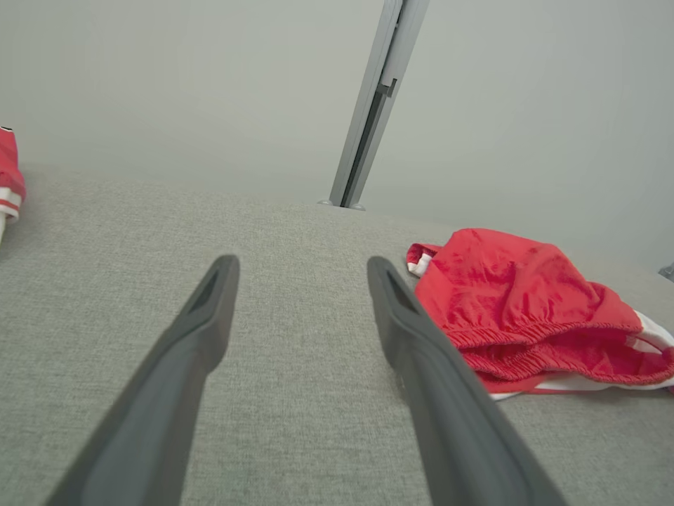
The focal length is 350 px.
Q: Less than 120 centimeters from the camera: is that where the spot at (493, 57) is? Return a boolean.
A: true
Q: what is distance of the spot at (137, 313) to the camera
Answer in a sentence.
A: That's 20.6 centimeters.
Q: please estimate depth for the spot at (71, 194)
Tell me briefly.
A: About 30.2 centimeters.
